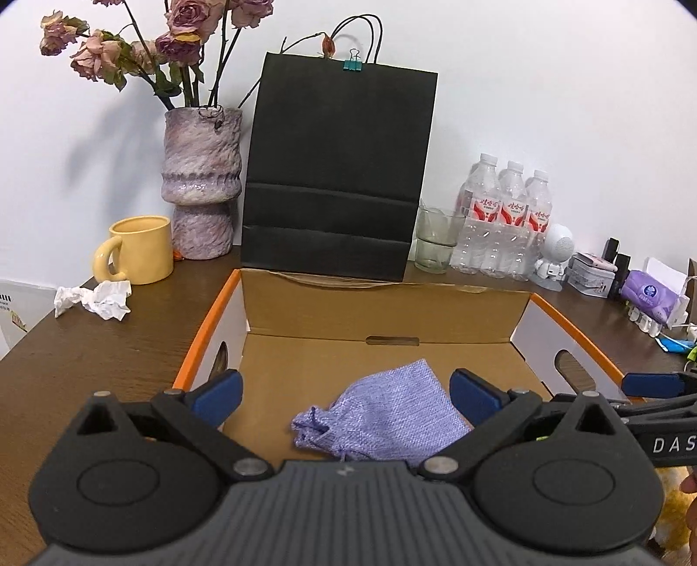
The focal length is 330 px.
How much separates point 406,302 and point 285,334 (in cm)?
12.7

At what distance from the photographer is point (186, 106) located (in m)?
0.37

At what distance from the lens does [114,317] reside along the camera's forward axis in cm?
30.8

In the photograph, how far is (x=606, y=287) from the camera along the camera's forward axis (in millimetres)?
585

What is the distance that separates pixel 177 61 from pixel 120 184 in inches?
13.40

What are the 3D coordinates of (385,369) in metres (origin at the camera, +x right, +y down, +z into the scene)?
(0.037, 0.075, 0.303)

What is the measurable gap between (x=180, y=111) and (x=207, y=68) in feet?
0.51

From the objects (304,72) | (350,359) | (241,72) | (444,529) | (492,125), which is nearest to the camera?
(444,529)

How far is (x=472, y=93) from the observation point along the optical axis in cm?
48.5

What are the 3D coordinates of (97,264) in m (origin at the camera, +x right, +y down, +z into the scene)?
(-0.309, -0.034, 0.315)

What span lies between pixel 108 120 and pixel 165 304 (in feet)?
1.50

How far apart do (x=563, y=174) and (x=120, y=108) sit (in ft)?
3.03

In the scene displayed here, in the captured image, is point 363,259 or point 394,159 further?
point 363,259

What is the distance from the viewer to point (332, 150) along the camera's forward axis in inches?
16.76

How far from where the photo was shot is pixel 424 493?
5.1cm

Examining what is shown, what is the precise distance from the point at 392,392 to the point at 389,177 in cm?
31.4

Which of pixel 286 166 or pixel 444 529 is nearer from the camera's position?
pixel 444 529

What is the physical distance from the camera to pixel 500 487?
4.9 centimetres

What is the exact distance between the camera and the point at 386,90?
1.287 feet

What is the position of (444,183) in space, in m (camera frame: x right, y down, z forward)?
(0.183, -0.201, 0.564)

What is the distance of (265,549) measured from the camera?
3.7 cm

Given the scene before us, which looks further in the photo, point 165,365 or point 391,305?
point 391,305

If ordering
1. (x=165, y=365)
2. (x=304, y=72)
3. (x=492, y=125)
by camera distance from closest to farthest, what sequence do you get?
(x=165, y=365) < (x=304, y=72) < (x=492, y=125)
